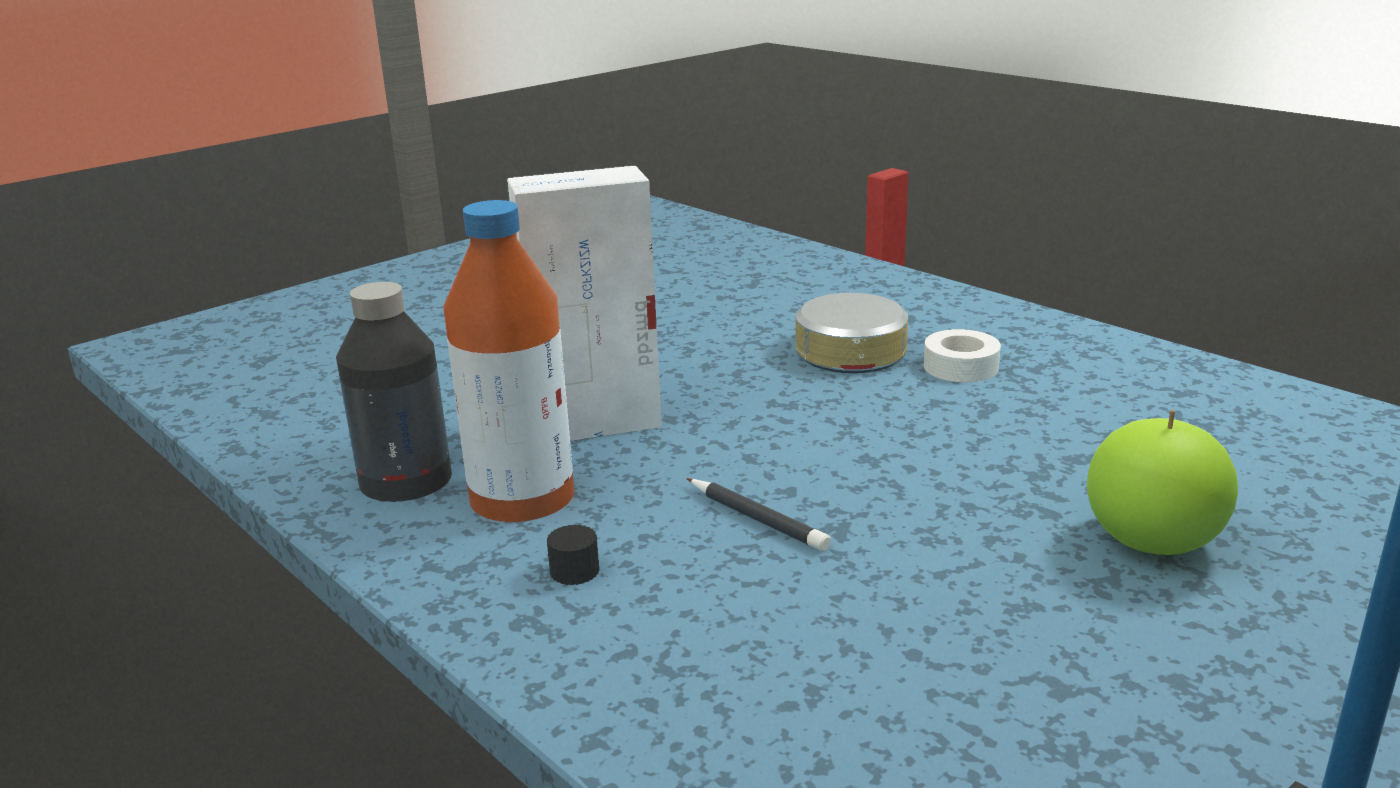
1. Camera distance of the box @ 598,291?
The distance from the camera to the box @ 598,291 is 29.5 in.
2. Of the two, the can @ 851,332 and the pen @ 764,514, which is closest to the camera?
Of the two, the can @ 851,332 and the pen @ 764,514, the one nearest the camera is the pen.
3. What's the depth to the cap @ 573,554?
The cap @ 573,554 appears at a camera distance of 24.7 in.
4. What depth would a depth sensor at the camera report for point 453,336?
Point 453,336 lies at roughly 25.9 in from the camera.
